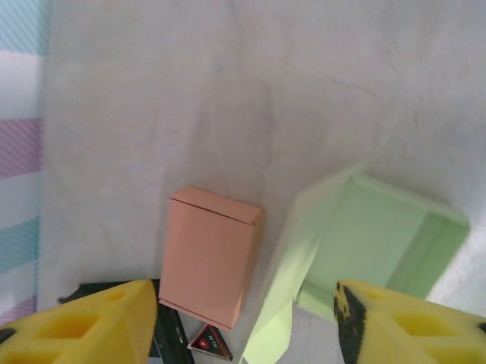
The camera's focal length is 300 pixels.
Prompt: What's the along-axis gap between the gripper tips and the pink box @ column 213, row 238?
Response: approximately 8.0 inches

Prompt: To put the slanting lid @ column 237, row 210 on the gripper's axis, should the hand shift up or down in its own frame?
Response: down

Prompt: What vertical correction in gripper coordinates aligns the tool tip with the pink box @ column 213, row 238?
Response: down: 5.1 inches

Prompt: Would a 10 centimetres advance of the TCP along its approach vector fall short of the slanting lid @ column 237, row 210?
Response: yes

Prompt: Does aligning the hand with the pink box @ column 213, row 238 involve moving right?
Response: no

